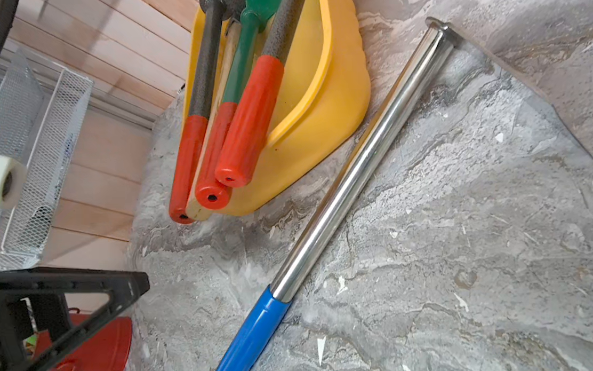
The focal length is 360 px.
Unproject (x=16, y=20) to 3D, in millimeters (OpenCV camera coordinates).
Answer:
(-500, -280, 772)

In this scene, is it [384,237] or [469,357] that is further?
[384,237]

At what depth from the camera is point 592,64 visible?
0.593ft

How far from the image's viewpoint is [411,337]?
226mm

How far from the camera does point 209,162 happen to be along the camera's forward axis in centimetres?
31.1

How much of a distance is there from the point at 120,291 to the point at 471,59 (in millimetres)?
278

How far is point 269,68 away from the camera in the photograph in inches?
12.54

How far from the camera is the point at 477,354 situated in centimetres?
18.9

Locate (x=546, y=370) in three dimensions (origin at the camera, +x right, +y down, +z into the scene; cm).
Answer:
(12.7, 8.8, 16.0)

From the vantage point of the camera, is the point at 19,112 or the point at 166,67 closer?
the point at 19,112

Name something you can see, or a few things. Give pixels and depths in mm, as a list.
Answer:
- small hoe [350, 172]: 287 mm
- yellow storage box [340, 67]: 284 mm

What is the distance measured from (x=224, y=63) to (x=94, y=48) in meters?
0.45

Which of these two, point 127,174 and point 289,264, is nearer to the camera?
point 289,264

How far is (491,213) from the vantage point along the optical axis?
8.07 inches

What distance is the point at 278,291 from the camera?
318 mm

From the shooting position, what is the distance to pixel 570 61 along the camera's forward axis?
0.628ft

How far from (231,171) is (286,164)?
0.08 metres

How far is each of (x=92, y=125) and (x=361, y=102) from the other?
0.75 m
